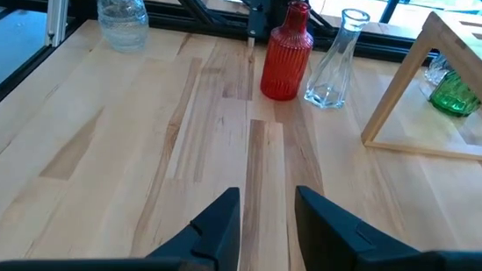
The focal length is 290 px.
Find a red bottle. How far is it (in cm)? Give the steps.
Pixel: (290, 46)
Edges: (269, 44), (308, 56)
Apparent size = sqrt((308 - 269)^2 + (56 - 44)^2) = 41 px
Physical size: about 5.5 cm
Depth = focal length * physical size / apparent size = 290 * 5.5 / 41 = 38.9 cm
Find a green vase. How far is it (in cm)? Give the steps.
Pixel: (453, 98)
Edges: (439, 83), (467, 115)
Apparent size = sqrt((467 - 439)^2 + (115 - 83)^2) = 43 px
Physical size: about 6.6 cm
Depth = focal length * physical size / apparent size = 290 * 6.6 / 43 = 44.5 cm
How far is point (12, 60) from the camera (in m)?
0.414
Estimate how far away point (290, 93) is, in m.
0.418
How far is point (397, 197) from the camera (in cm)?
32.5
